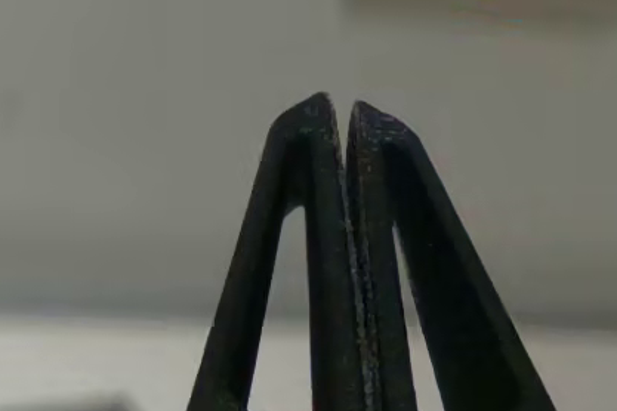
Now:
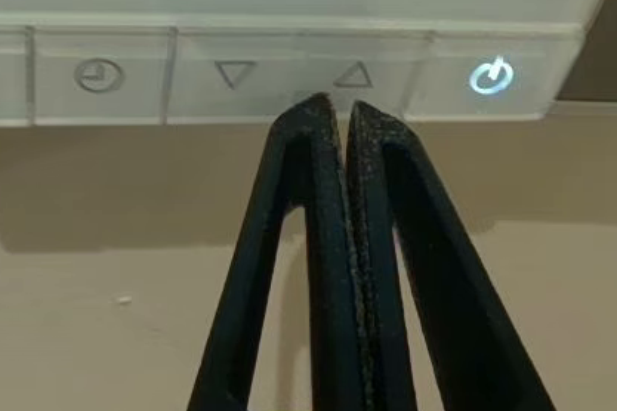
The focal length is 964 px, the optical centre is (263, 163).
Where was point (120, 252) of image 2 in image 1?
[402, 19]
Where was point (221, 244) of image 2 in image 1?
[455, 21]
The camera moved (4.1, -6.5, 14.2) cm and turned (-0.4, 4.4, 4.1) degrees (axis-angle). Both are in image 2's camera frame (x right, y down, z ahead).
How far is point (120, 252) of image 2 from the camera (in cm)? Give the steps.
In image 1: (402, 19)
Lens distortion: small
Without the rotation = (402, 19) rotated by (0.4, -4.4, -4.1) degrees = (317, 6)
Disparity in y = 6 − 252 = -246 px
Pixels from centre = 6 − 163 = -157 px
Depth = (focal length × move down − pixels from centre × move ahead) / disparity = (964 × (-6.5) − (-157) × 14.2) / (-246) = (-6266 − (-2229.4)) / (-246) = -4036.6 / (-246) = 16.4 cm
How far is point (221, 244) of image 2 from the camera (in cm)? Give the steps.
In image 1: (455, 21)
Lens distortion: small
Without the rotation = (455, 21) rotated by (0.4, -4.4, -4.1) degrees = (369, 5)
Disparity in y = 5 − 244 = -239 px
Pixels from centre = 5 − 163 = -158 px
Depth = (focal length × move down − pixels from centre × move ahead) / disparity = (964 × (-6.5) − (-158) × 14.2) / (-239) = (-6266 − (-2243.6)) / (-239) = -4022.4 / (-239) = 16.8 cm
